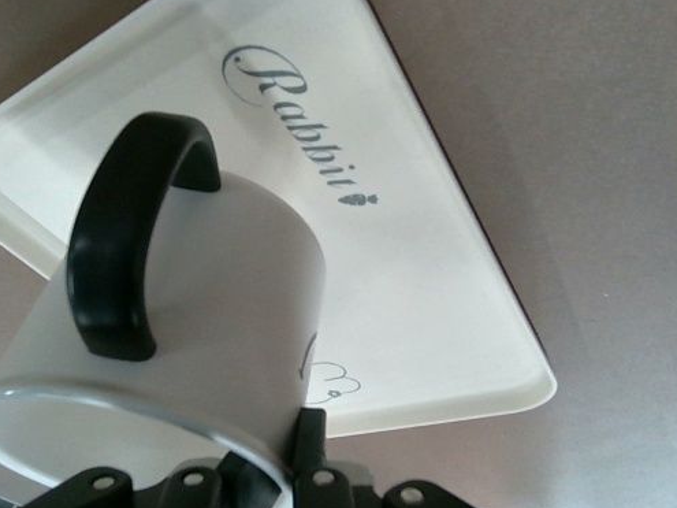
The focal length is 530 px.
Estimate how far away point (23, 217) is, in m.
0.27
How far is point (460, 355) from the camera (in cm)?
31.8
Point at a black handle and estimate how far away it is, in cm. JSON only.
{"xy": [126, 232], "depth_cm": 11.3}
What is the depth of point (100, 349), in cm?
12.1
